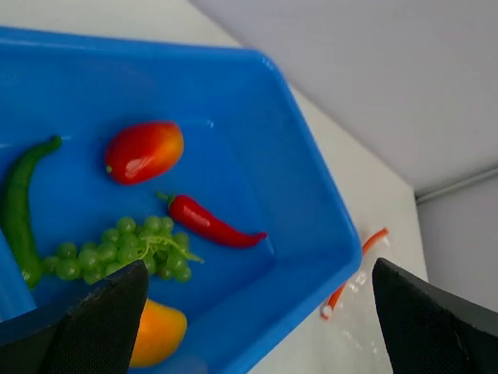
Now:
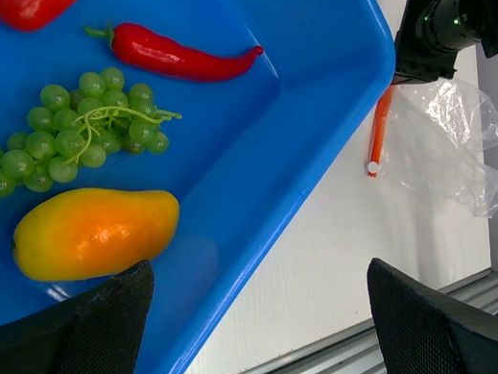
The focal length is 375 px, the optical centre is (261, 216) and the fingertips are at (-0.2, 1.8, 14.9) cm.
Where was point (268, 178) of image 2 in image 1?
[261, 315]
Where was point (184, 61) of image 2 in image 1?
[213, 227]
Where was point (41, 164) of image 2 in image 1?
[102, 265]
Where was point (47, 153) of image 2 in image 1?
[109, 258]
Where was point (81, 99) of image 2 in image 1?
[142, 230]
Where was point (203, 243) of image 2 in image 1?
[197, 360]
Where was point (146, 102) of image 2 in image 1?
[183, 244]
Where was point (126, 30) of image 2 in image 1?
[183, 198]
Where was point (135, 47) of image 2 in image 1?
[185, 210]
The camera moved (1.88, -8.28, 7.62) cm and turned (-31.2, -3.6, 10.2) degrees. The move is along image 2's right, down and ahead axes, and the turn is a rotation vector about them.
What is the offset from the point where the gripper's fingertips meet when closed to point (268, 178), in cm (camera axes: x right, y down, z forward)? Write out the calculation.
Match in image 1: (261, 315)
Lens distortion: small
With the camera's turn undone = (261, 315) rotated by (31.2, 3.6, -10.2) degrees = (284, 103)
Disparity in y = 103 - 178 = -75 px
Pixels from centre = 103 - 216 = -113 px
Depth = (focal length × move down - pixels from centre × move ahead) / disparity = (375 × (-8.28) - (-113) × 7.62) / (-75) = (-3105 - (-861.06)) / (-75) = -2243.94 / (-75) = 29.9 cm
Right of the camera = (x - centre x) × depth / focal length = (268 - 261) × 29.9 / 375 = 0.6 cm
Down from the camera = (y - centre y) × depth / focal length = (178 - 216) × 29.9 / 375 = -3.0 cm
Offset = (right, down, depth) - fingertips = (0.6, -3.0, 29.9) - (-0.2, 1.8, 14.9) = (0.8, -4.8, 15.0) cm
Is that point where the fingertips would close? no
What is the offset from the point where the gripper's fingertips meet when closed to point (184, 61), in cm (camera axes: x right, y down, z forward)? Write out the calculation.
Match in image 1: (213, 227)
Lens distortion: small
With the camera's turn undone = (213, 227) rotated by (31.2, 3.6, -10.2) degrees = (215, 14)
Disparity in y = 14 - 61 = -47 px
Pixels from centre = 14 - 216 = -202 px
Depth = (focal length × move down - pixels from centre × move ahead) / disparity = (375 × (-8.28) - (-202) × 7.62) / (-47) = (-3105 - (-1539.24)) / (-47) = -1565.76 / (-47) = 33.3 cm
Right of the camera = (x - centre x) × depth / focal length = (184 - 261) × 33.3 / 375 = -6.8 cm
Down from the camera = (y - centre y) × depth / focal length = (61 - 216) × 33.3 / 375 = -13.8 cm
Offset = (right, down, depth) - fingertips = (-6.8, -13.8, 33.3) - (-0.2, 1.8, 14.9) = (-6.6, -15.6, 18.4) cm
Is that point where the fingertips would close? no
